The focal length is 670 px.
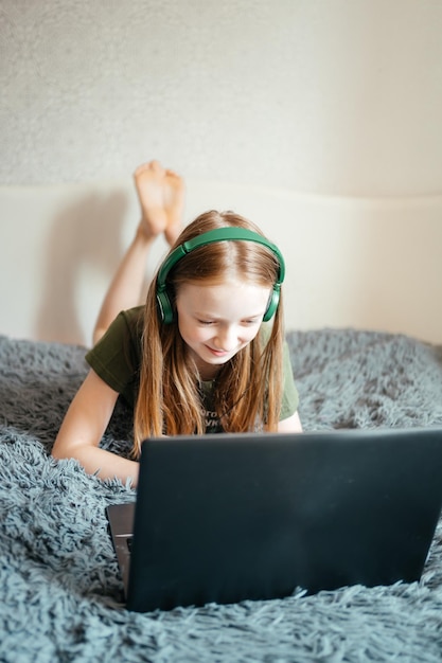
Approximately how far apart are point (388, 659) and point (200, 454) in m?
0.31

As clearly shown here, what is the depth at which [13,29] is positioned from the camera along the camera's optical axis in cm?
150

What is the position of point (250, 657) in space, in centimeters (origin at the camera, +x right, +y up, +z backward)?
(3, -33, -68)

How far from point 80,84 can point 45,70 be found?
0.08 meters

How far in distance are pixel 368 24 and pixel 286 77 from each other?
0.23 meters

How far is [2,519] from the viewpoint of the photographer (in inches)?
32.8

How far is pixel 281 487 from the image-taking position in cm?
66

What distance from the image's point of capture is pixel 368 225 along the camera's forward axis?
1717 mm

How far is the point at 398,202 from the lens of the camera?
1.71 m

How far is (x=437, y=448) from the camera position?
688mm

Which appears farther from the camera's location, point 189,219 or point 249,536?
point 189,219

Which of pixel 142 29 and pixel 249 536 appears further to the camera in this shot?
pixel 142 29

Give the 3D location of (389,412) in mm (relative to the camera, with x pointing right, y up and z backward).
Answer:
(322, -155, -1272)

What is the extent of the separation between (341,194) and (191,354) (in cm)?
86

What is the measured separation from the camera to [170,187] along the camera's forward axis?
156cm

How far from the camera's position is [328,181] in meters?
1.73

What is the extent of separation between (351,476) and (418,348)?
93 cm

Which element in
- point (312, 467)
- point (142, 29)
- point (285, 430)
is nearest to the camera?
point (312, 467)

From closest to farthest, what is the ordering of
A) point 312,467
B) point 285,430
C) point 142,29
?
1. point 312,467
2. point 285,430
3. point 142,29

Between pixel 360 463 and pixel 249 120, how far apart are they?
118 centimetres

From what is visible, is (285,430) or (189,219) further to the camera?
(189,219)

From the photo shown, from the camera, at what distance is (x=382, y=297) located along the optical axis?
1.75 m

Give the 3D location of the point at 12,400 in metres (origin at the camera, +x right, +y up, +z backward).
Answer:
(-0.38, -0.13, -1.22)
